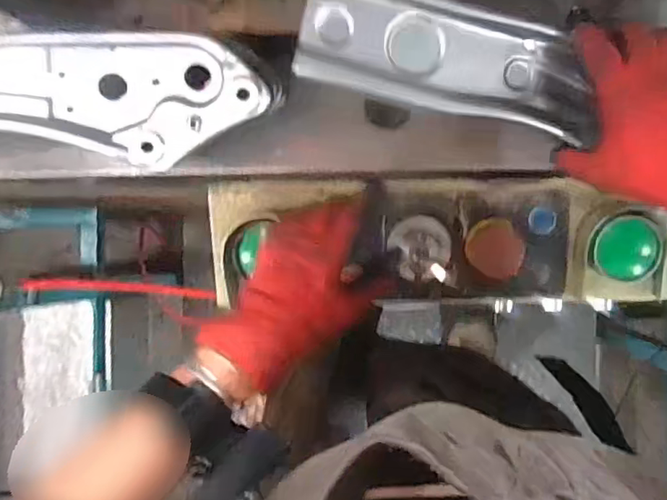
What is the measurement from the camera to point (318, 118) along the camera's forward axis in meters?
0.592

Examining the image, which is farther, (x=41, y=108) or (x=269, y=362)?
(x=41, y=108)

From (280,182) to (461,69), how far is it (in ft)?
0.864

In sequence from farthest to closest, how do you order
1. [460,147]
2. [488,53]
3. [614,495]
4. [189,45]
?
[460,147], [189,45], [488,53], [614,495]

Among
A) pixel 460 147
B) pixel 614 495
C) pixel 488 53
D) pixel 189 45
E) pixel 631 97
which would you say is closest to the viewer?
pixel 614 495

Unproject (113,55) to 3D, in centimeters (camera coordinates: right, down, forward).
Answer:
(-18.3, -16.7, 51.3)

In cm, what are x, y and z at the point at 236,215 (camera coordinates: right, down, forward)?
(-9.6, -3.7, 61.5)

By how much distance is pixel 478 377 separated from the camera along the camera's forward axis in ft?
1.550

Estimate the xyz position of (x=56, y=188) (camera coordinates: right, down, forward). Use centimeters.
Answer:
(-46.7, -10.9, 105.6)

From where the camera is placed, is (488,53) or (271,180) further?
(271,180)

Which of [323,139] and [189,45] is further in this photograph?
[323,139]

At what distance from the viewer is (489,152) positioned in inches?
21.92

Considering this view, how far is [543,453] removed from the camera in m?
0.262

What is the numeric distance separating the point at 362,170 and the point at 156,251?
33.67 inches

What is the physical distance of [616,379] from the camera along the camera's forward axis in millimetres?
1485

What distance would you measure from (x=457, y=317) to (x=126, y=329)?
693mm

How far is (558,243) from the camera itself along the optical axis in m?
0.586

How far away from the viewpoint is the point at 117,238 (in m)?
1.276

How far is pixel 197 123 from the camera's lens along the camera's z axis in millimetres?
505

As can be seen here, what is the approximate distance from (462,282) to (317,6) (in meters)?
0.330

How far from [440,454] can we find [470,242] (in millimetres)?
335

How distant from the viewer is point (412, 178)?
1.939ft

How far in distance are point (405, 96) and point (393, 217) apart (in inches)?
7.64
